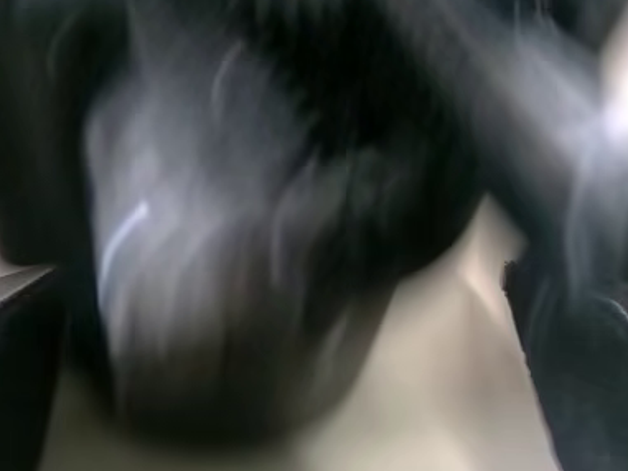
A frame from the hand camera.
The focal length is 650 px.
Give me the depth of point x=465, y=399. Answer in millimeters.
103

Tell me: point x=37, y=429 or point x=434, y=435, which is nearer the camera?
point x=37, y=429

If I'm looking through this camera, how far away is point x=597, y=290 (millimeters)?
79

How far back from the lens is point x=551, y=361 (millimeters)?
89

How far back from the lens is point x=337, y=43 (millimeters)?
76

